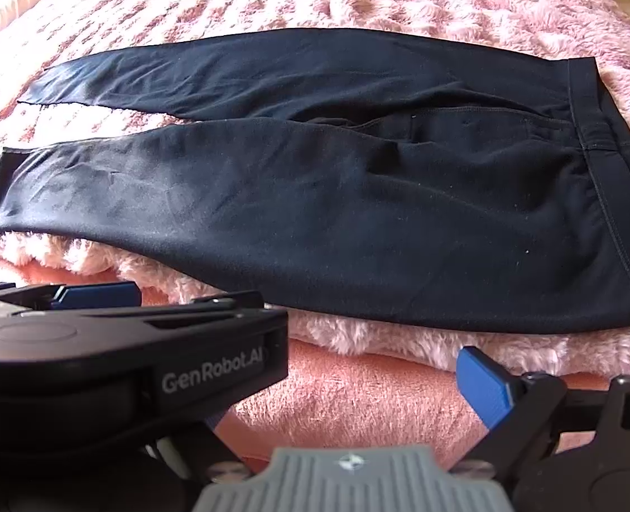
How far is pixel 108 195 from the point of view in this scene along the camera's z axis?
0.428 metres

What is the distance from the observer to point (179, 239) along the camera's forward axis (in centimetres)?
35.2

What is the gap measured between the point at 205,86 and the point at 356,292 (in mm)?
367

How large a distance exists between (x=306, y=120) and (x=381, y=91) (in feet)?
0.285

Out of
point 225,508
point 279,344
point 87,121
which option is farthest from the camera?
point 87,121

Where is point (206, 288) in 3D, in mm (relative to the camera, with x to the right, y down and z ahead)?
(-88, 26, 335)

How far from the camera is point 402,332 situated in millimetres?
290

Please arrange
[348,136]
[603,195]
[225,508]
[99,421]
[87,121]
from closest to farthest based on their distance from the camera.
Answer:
[225,508], [99,421], [603,195], [348,136], [87,121]

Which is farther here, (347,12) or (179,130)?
(347,12)

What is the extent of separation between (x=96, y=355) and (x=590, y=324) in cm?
29.0

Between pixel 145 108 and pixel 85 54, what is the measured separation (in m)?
0.368

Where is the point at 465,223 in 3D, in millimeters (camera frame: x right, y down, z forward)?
(117, -26, 314)

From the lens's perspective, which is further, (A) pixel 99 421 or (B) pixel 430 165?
(B) pixel 430 165

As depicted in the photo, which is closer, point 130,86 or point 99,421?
point 99,421

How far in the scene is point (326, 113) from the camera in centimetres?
42.0

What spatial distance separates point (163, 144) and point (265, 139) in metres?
0.130

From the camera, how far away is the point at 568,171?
31.6 centimetres

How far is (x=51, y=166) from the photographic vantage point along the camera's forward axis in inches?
18.61

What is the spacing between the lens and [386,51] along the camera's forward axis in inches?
18.85

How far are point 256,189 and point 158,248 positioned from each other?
0.346ft

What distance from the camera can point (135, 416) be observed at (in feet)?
0.249

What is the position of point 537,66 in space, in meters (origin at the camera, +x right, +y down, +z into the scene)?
(0.274, -0.240, 0.435)

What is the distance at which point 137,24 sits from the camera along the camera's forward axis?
0.710 metres
